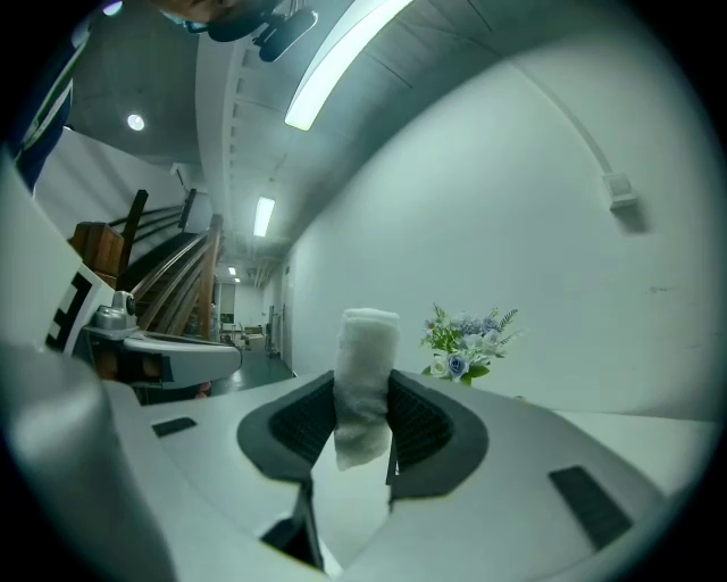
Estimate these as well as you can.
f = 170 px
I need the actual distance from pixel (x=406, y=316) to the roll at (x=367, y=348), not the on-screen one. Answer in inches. 27.8 in
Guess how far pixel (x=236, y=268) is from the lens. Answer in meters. 3.416 m
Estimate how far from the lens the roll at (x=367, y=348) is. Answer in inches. 3.8 in
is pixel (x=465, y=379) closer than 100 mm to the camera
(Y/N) N
